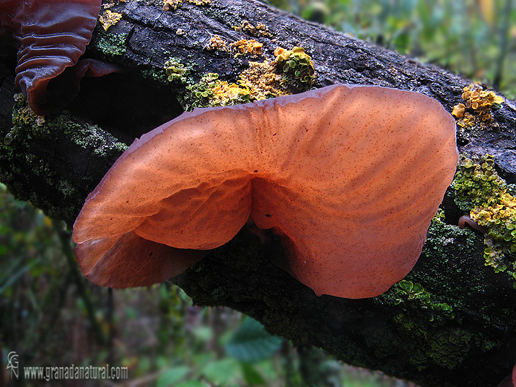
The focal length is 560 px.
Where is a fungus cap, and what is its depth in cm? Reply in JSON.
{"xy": [285, 185], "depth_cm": 9.6}
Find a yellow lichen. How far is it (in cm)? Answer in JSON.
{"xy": [476, 106], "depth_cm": 11.6}
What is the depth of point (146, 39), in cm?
11.8
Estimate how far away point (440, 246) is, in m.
0.11
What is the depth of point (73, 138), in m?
0.11
